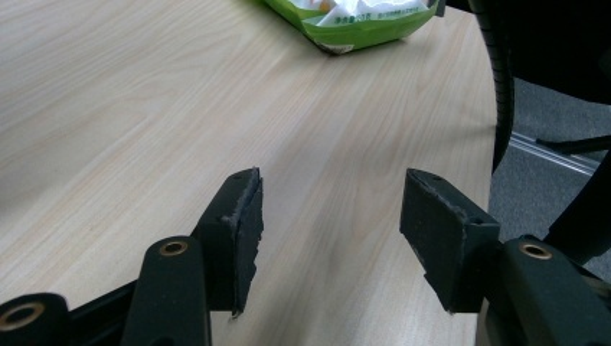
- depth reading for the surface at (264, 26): 30.1 centimetres
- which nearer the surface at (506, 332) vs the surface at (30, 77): the surface at (506, 332)
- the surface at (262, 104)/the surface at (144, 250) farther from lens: the surface at (262, 104)
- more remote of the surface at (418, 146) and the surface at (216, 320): the surface at (418, 146)
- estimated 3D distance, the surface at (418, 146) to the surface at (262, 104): 11.8 centimetres
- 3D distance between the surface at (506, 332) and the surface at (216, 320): 11.6 centimetres
